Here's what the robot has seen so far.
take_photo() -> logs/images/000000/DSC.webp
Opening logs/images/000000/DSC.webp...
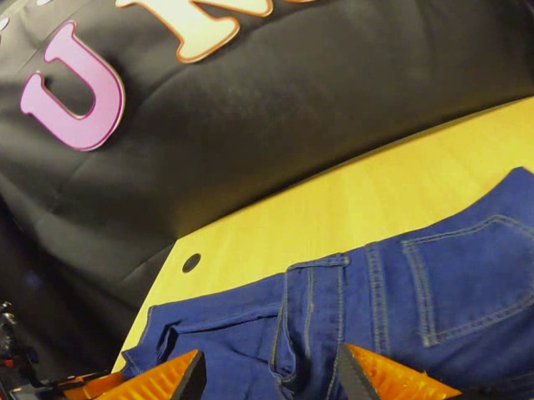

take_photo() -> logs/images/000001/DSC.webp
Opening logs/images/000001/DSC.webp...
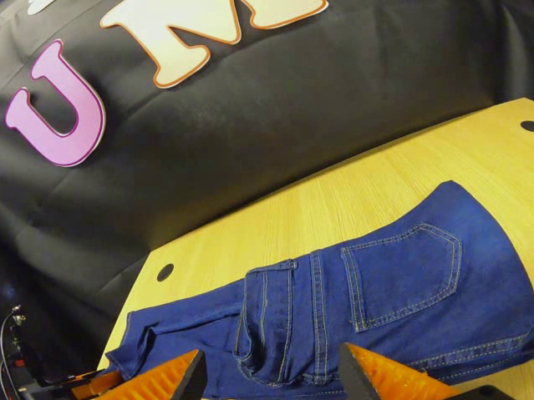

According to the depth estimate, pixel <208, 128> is 18.3 in from the camera.
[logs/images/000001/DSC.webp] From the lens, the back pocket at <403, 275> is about 9.6 in away.
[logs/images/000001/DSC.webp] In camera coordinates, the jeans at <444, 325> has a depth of 6.6 in.
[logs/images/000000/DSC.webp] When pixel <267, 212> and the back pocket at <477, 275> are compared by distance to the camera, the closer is the back pocket at <477, 275>.
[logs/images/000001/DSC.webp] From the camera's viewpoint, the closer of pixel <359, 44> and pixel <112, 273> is pixel <359, 44>.
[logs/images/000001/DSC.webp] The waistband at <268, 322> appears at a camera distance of 10.2 in.
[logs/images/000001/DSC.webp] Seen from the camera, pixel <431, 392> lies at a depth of 2.5 in.
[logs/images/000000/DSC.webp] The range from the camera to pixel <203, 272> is 18.0 in.
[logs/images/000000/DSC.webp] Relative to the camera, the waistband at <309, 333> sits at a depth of 8.1 in.
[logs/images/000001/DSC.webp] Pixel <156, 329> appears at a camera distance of 14.6 in.
